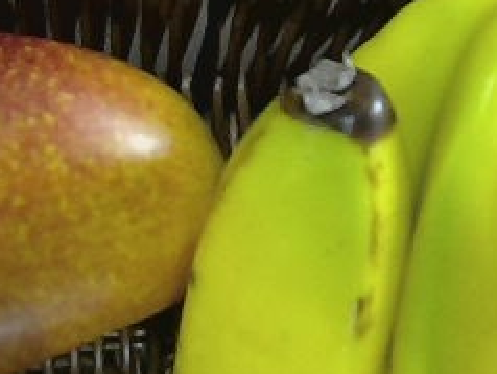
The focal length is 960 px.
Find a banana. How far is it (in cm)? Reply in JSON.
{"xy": [301, 253], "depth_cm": 14.5}
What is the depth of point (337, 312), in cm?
14.6
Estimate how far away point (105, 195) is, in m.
0.154
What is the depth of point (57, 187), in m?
0.150
